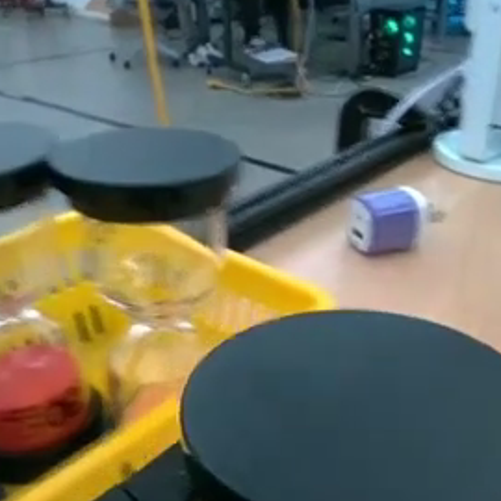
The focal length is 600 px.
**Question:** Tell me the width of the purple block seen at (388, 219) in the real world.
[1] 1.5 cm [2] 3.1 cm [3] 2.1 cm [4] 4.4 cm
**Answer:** 4

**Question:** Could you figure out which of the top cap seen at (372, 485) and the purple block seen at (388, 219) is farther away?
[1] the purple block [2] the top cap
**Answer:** 1

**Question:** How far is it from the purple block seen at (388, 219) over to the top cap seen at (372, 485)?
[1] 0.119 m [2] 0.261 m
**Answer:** 2

